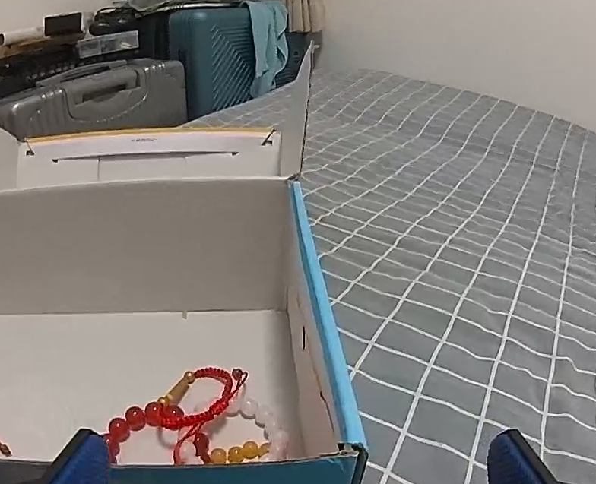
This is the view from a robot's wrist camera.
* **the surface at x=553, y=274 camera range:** 48.8 centimetres
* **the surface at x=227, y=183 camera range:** 33.1 centimetres
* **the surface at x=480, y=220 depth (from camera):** 61.2 centimetres
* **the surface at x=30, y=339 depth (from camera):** 33.9 centimetres
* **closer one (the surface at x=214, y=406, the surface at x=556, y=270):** the surface at x=214, y=406
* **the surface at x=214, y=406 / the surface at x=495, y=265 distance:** 36.1 centimetres
